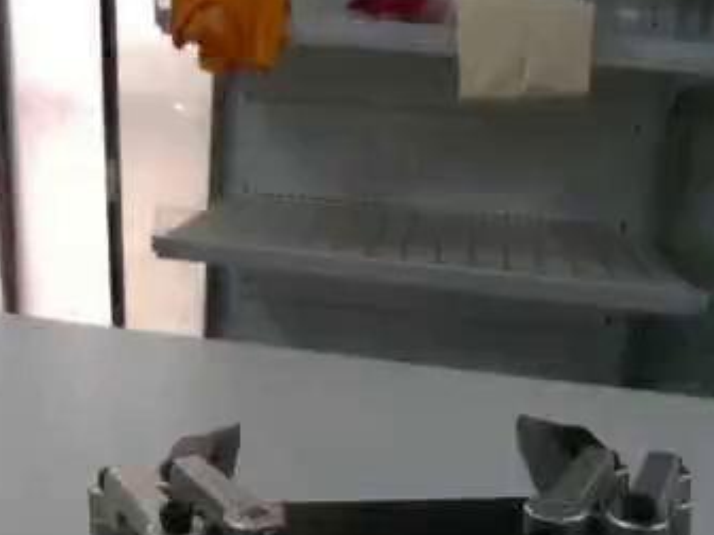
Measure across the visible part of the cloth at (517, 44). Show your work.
Physical size: about 19.3 cm
Endpoints: (457, 44), (591, 44)
Apparent size = 591 - 457 = 134 px
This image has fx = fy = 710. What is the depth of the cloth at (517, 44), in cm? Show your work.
Distance from the camera = focal length * physical size / apparent size = 710 * 19.3 / 134 = 102.3 cm
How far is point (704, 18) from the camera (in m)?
1.301
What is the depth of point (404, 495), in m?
0.426
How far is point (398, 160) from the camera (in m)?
1.466
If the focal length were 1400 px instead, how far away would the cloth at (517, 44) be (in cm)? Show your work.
Distance from the camera = focal length * physical size / apparent size = 1400 * 19.3 / 134 = 201.6 cm
